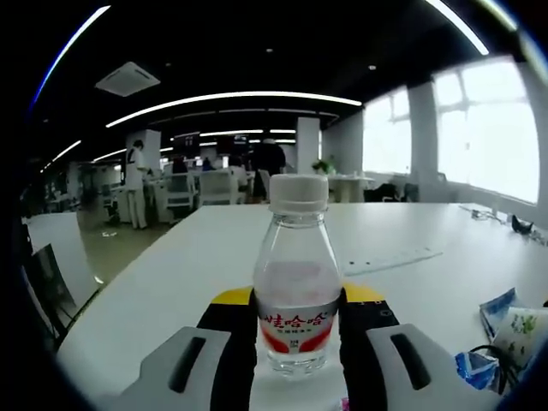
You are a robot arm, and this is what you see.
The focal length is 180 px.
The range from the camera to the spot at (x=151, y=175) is 8 ft.
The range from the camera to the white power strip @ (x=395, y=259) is 1 ft.
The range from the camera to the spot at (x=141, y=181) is 7 ft.
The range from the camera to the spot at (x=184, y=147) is 9 ft.
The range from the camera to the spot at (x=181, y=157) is 8 ft.
